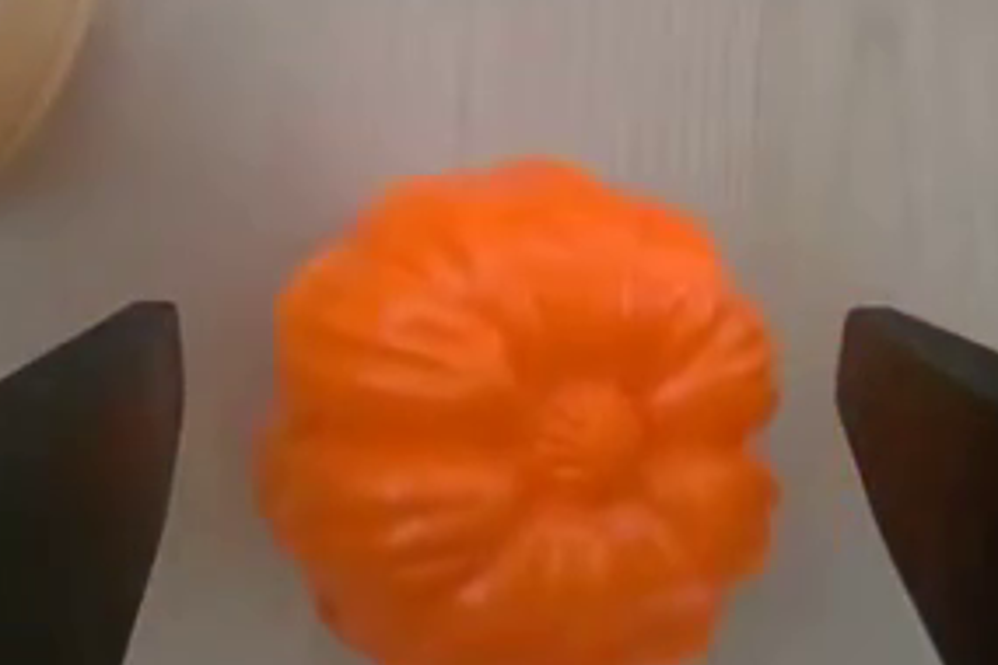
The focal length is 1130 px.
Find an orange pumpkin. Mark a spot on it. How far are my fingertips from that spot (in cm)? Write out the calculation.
Where the fingertips would meet: pixel (489, 373), depth ≈ 10.9 cm
Orange pumpkin: pixel (520, 491), depth ≈ 9.9 cm
Forward = object depth − fingertip depth = 9.9 − 10.9 = -1.0 cm
Right of the fingertips ≈ 0.2 cm
Down from the fingertips ≈ 0.9 cm
Distance = √(forward² + right² + down²) = √((-1.0)² + 0.2² + 0.9²) = 1.4 cm
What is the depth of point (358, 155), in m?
0.136
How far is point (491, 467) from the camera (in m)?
0.100
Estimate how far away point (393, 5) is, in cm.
13.9
